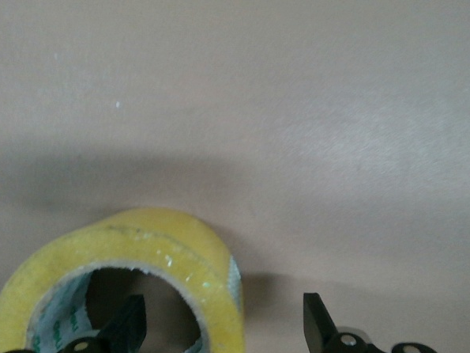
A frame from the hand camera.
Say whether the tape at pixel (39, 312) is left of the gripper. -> yep
